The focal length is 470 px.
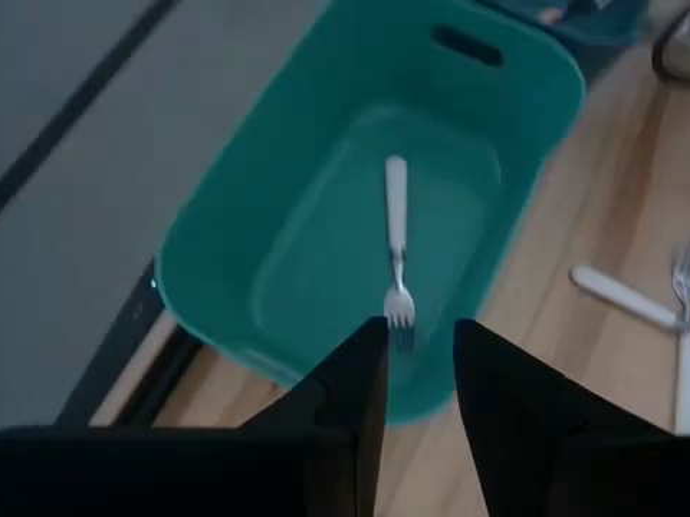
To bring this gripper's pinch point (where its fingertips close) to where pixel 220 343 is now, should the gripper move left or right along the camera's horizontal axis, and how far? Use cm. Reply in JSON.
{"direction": "left", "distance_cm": 8.6}

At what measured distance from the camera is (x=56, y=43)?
1.570 metres

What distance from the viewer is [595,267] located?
0.370m

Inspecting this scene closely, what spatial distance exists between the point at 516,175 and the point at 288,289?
0.686 feet

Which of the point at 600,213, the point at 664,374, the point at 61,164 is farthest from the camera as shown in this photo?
the point at 61,164

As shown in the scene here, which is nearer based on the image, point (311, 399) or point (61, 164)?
point (311, 399)

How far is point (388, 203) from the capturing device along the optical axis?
0.389 metres

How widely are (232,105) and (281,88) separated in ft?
4.078

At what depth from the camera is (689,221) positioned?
37.8 centimetres

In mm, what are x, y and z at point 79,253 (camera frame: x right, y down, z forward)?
(-716, -13, 1325)

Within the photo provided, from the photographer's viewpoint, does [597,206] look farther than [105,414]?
Yes

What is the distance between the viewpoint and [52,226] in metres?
1.357

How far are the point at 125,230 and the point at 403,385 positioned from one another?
1.204 meters

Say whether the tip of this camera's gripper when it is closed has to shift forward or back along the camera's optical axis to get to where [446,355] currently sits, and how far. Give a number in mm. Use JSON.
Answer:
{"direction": "forward", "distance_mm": 191}

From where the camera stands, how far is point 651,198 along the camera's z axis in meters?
0.387

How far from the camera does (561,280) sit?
1.209 feet

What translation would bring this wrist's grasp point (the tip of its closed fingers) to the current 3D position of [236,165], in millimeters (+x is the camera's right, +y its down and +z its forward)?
(-88, -78, 193)

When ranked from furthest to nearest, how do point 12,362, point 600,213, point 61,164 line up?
point 61,164, point 12,362, point 600,213

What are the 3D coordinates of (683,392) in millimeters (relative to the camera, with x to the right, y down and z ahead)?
(257, 102, 328)

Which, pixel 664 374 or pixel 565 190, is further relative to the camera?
pixel 565 190

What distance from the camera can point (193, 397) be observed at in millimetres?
356

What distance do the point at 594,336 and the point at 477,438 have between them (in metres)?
0.319

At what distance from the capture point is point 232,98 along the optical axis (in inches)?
57.93

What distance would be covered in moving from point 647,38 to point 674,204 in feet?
0.606

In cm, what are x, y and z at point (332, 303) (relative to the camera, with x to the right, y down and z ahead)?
(-0.9, 3.6, 37.0)

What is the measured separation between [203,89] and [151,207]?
1.356 feet

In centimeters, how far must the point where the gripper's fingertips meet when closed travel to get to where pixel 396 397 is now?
23.6
